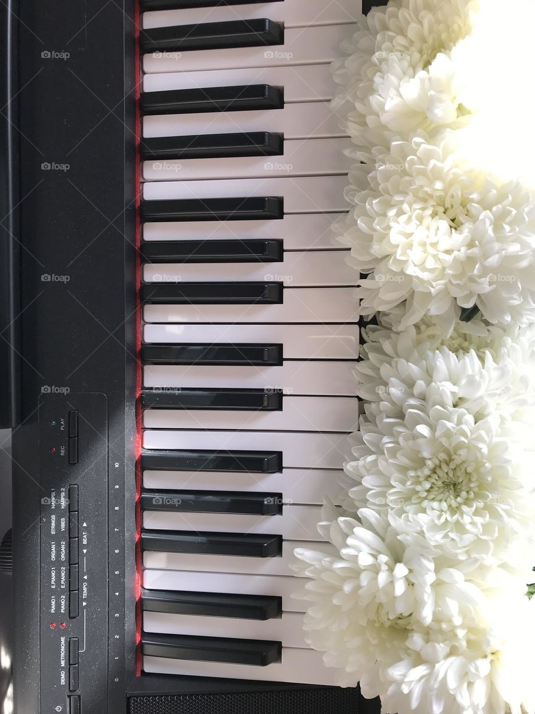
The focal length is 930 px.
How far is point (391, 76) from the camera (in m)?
0.57
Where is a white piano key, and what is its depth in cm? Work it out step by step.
Pixel: (267, 313)
Edge pixels: (143, 316), (357, 303)
Span in pixels = √((357 - 143)² + (316 - 303)²) = 214 px
Physical span ≈ 14.2 cm
Distance from the camera = focal length × physical span / span in pixels = 930 × 14.2 / 214 = 61.7 cm
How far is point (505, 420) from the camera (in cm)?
55.4
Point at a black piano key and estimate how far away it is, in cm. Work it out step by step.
Pixel: (212, 35)
Edge pixels: (139, 40), (283, 30)
Span in pixels = √((283 - 139)² + (40 - 30)²) = 144 px
Physical span ≈ 9.5 cm
Distance from the camera = focal length × physical span / span in pixels = 930 × 9.5 / 144 = 61.4 cm
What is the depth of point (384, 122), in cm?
57.3
